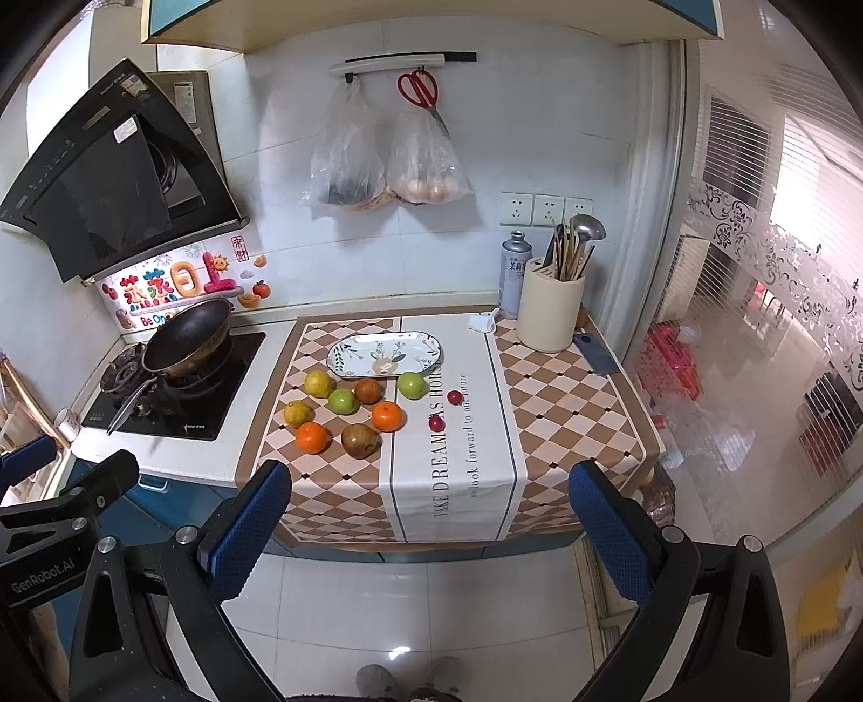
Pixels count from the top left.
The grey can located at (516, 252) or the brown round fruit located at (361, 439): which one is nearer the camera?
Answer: brown round fruit
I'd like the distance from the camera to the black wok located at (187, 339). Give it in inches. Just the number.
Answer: 31.2
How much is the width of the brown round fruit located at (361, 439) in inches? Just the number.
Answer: 2.6
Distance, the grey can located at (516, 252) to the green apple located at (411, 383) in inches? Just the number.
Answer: 16.3
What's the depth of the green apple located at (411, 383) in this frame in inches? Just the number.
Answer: 27.1
